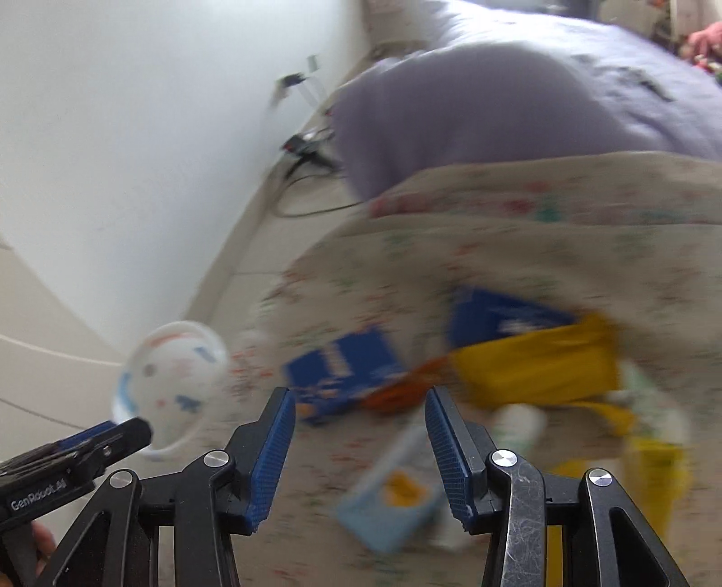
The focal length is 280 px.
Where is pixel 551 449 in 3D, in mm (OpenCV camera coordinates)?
(144, 111, 176)

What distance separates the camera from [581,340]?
17.0 cm

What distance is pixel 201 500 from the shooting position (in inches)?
2.00

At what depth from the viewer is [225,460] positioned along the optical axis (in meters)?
0.066

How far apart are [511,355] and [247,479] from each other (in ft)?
0.589

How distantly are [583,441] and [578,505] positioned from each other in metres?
0.176

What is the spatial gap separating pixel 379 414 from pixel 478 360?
10.7 cm

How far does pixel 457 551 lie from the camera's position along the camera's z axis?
150mm

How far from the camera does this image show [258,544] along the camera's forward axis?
0.211 metres

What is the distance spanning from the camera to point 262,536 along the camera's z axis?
21.8 centimetres

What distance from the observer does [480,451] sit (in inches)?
2.88

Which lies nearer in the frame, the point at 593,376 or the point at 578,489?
the point at 578,489

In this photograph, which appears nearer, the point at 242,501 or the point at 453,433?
the point at 242,501

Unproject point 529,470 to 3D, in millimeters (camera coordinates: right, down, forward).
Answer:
(43, 43, 60)

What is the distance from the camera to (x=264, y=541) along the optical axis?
8.41 inches

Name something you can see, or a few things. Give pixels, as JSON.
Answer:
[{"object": "light blue carton", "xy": [388, 510]}, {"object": "bin", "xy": [174, 384]}]

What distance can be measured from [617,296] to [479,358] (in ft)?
0.411

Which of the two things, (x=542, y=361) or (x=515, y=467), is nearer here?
(x=515, y=467)
